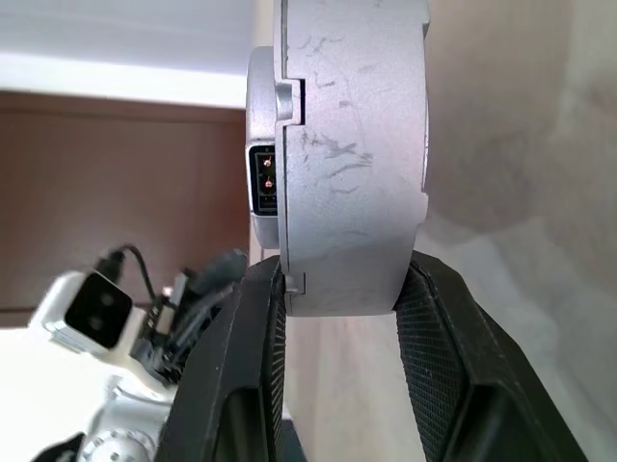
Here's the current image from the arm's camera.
Looking at this photo, what's the depth of the spot at (x=179, y=332)?
Options: 9 inches | 16 inches
9 inches
Camera-to-spot at (x=496, y=225) range?
Options: 13 inches | 3 inches | 8 inches | 5 inches
5 inches
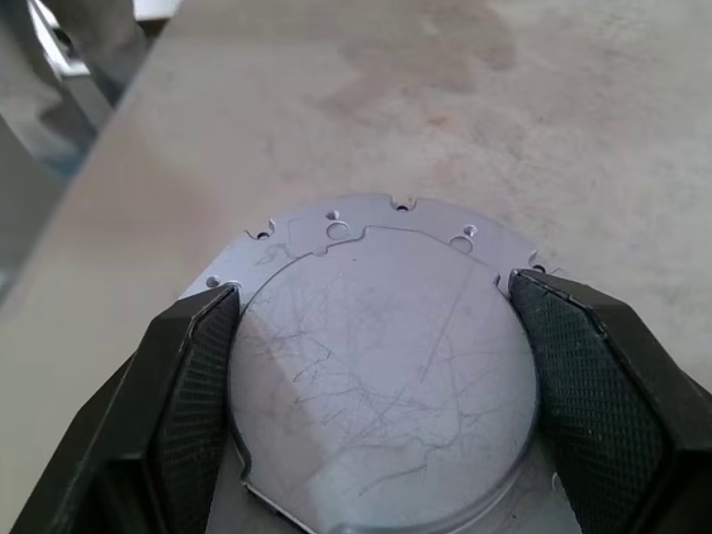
Looking at this photo, what's the depth of the spot at (x=520, y=413)?
Options: 8 inches | 3 inches | 5 inches
3 inches
Camera-to-spot at (x=555, y=149) range?
Options: 7 inches | 15 inches
7 inches
